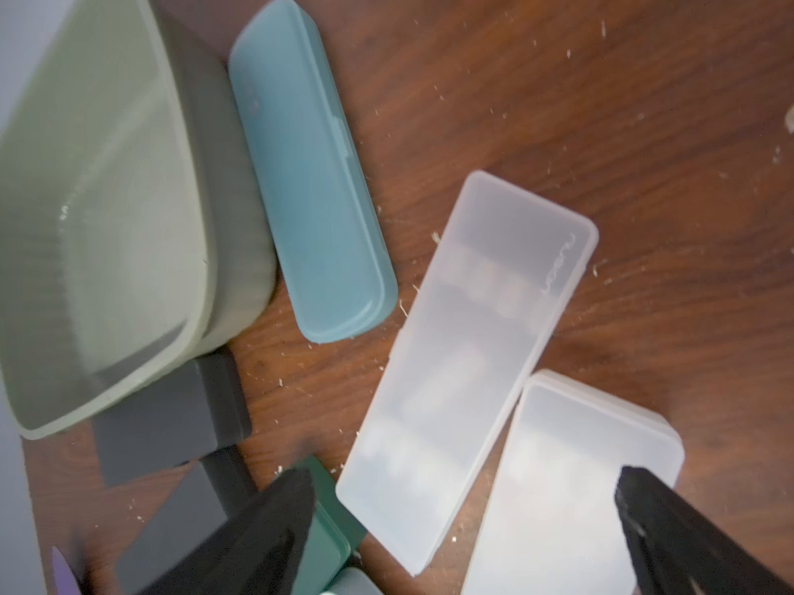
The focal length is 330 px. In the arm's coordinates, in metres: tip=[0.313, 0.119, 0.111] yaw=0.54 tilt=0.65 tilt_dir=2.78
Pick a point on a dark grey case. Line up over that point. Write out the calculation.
Dark grey case: pixel (183, 418)
Where the gripper would land: (514, 414)
Error right in the image ≈ -0.269 m
Error up in the image ≈ -0.036 m
Image right, in the arm's axes = (cos(yaw), sin(yaw)) = (cos(0.54), sin(0.54)) = (0.858, 0.514)
Image up, in the arm's axes = (-sin(yaw), cos(yaw)) = (-0.514, 0.858)
Move = error right · image right + error up · image up = -0.269 · (0.858, 0.514) + (-0.036) · (-0.514, 0.858) = (-0.212, -0.169) m
Target = tip + move = (0.313, 0.119) + (-0.212, -0.169) = (0.101, -0.050) m
Length of the move = √((-0.212)² + (-0.169)²) = 0.271 m
Lined up before moving (within 0.02 m)? 0.271 ≥ 0.02, so no
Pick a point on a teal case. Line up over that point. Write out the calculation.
Teal case: pixel (318, 205)
Where the gripper would land: (514, 414)
Error right in the image ≈ -0.124 m
Error up in the image ≈ 0.110 m
Image right, in the arm's axes = (cos(yaw), sin(yaw)) = (cos(0.54), sin(0.54)) = (0.858, 0.514)
Image up, in the arm's axes = (-sin(yaw), cos(yaw)) = (-0.514, 0.858)
Move = error right · image right + error up · image up = -0.124 · (0.858, 0.514) + 0.110 · (-0.514, 0.858) = (-0.163, 0.031) m
Target = tip + move = (0.313, 0.119) + (-0.163, 0.031) = (0.150, 0.150) m
Length of the move = √((-0.163)² + 0.031²) = 0.166 m
Lined up before moving (within 0.02 m)? 0.166 ≥ 0.02, so no
